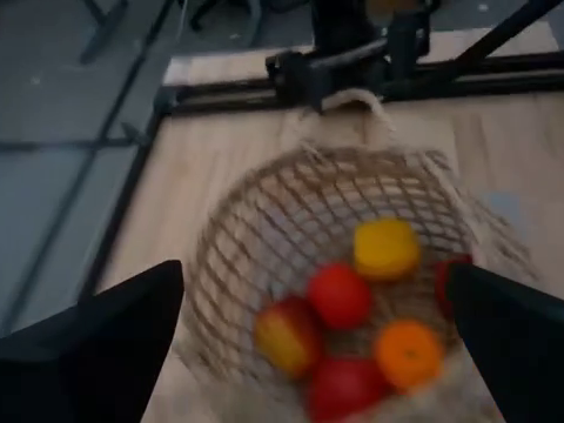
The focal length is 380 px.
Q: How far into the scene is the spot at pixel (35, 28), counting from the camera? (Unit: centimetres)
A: 294.1 centimetres
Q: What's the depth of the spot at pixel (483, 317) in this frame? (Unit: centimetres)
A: 8.9 centimetres
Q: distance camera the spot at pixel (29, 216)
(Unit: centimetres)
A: 191.2 centimetres
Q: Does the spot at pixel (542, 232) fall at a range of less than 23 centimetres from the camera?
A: nope
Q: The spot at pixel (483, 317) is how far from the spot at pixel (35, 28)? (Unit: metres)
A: 3.739 metres
